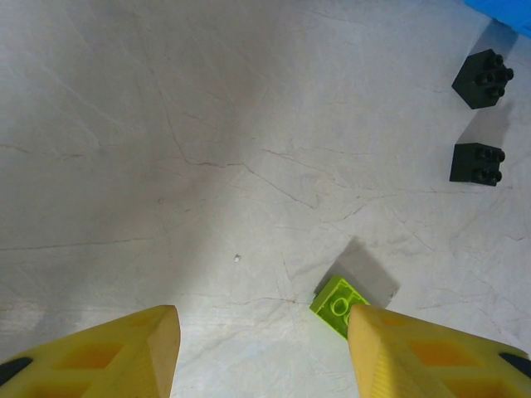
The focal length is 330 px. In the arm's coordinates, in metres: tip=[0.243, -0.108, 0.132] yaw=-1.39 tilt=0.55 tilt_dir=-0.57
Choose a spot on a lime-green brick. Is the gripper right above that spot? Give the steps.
Lime-green brick: at (338, 296)
Where the gripper would land: (188, 248)
Error right in the image ≈ 0.100 m
Error up in the image ≈ -0.041 m
Image right, in the arm's axes = (cos(yaw), sin(yaw)) = (cos(-1.39), sin(-1.39)) = (0.180, -0.984)
Image up, in the arm's axes = (-sin(yaw), cos(yaw)) = (0.984, 0.180)
Move = error right × image right + error up × image up = 0.100 × (0.180, -0.984) + (-0.041) × (0.984, 0.180) = (-0.022, -0.106) m
Target = tip + move = (0.243, -0.108) + (-0.022, -0.106) = (0.221, -0.214) m
Distance to move = √((-0.022)² + (-0.106)²) = 0.108 m
Lined up (within 0.02 m)? 0.108 ≥ 0.02, so no
